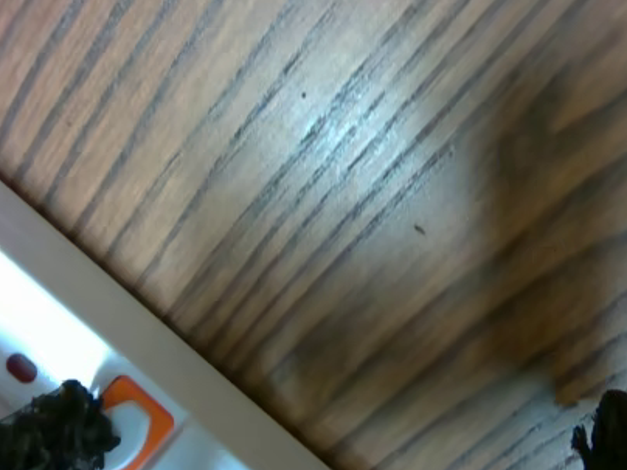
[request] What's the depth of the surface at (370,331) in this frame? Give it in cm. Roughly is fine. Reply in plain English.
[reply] I'd say 11 cm.
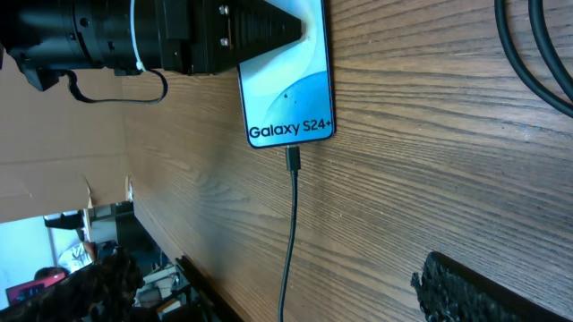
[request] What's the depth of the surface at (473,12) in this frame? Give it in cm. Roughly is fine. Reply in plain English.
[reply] I'd say 17 cm.
